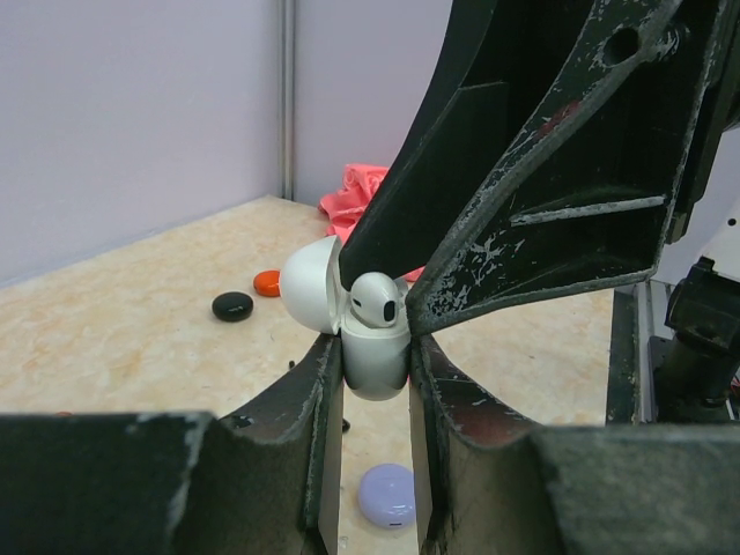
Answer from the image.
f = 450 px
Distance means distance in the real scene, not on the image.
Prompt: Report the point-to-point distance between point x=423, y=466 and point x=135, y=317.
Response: 53.3 cm.

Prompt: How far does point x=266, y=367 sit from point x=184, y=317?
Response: 14.3 cm.

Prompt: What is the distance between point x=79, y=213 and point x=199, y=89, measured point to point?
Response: 28.2 cm.

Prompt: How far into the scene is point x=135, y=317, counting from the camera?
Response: 53.5 cm.

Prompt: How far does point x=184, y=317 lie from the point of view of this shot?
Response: 54.7 cm.

